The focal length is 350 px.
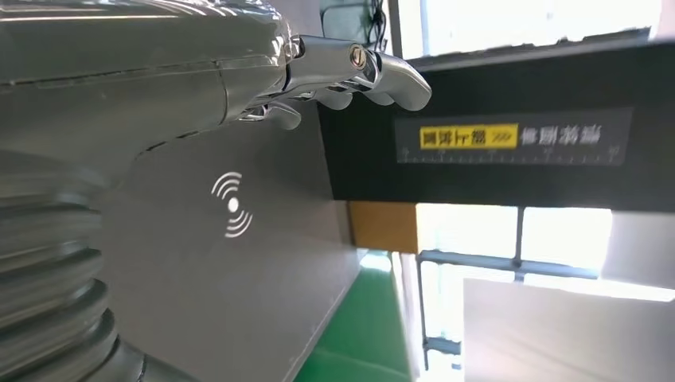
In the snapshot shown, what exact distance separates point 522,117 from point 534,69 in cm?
3.9

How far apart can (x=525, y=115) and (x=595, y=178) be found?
0.259 ft

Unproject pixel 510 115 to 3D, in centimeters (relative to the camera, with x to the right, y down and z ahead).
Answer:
(15.1, -6.8, 30.0)

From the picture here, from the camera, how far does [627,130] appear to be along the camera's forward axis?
0.266m

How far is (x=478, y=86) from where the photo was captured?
0.302 meters

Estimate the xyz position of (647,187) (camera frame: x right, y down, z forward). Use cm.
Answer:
(25.0, -0.5, 27.6)

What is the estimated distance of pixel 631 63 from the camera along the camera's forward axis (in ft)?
0.820

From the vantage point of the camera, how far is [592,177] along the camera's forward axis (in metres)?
0.290

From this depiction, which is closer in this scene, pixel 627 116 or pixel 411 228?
pixel 627 116

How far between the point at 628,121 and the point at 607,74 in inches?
1.59

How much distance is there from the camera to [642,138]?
0.264m

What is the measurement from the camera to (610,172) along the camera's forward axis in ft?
0.928

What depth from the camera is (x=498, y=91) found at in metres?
0.296

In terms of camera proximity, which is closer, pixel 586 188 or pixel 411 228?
pixel 586 188

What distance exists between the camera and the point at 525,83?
0.936 feet

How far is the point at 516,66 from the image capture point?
28.4 cm

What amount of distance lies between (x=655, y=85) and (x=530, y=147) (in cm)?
9.0

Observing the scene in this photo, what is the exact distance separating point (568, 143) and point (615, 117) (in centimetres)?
3.6

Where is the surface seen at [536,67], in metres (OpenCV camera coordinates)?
(0.161, -0.103, 0.278)
